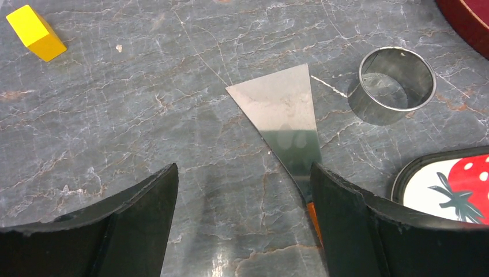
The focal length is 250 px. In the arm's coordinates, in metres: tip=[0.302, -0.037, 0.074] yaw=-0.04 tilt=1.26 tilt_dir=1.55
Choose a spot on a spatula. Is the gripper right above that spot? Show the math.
Spatula: at (272, 97)
Spot straight below the gripper: (249, 189)
Error right in the picture ≈ 0.022 m
Error up in the picture ≈ 0.084 m
Picture right, in the arm's axes = (cos(yaw), sin(yaw)) = (cos(-0.04), sin(-0.04)) = (0.999, -0.040)
Picture up, in the arm's axes = (-sin(yaw), cos(yaw)) = (0.040, 0.999)
Move = error right × picture right + error up × picture up = 0.022 × (0.999, -0.040) + 0.084 × (0.040, 0.999) = (0.025, 0.083) m
Goal = tip + move = (0.302, -0.037) + (0.025, 0.083) = (0.327, 0.046) m
Length of the move = √(0.025² + 0.083²) = 0.087 m
Lined up (within 0.02 m)? 0.087 ≥ 0.02, so no
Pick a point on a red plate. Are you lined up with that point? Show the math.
Red plate: at (466, 12)
Spot straight below the gripper: (249, 189)
Error right in the picture ≈ 0.202 m
Error up in the picture ≈ 0.155 m
Picture right, in the arm's axes = (cos(yaw), sin(yaw)) = (cos(-0.04), sin(-0.04)) = (0.999, -0.040)
Picture up, in the arm's axes = (-sin(yaw), cos(yaw)) = (0.040, 0.999)
Move = error right × picture right + error up × picture up = 0.202 × (0.999, -0.040) + 0.155 × (0.040, 0.999) = (0.208, 0.147) m
Goal = tip + move = (0.302, -0.037) + (0.208, 0.147) = (0.510, 0.110) m
Length of the move = √(0.208² + 0.147²) = 0.255 m
Lined up (within 0.02 m)? 0.255 ≥ 0.02, so no
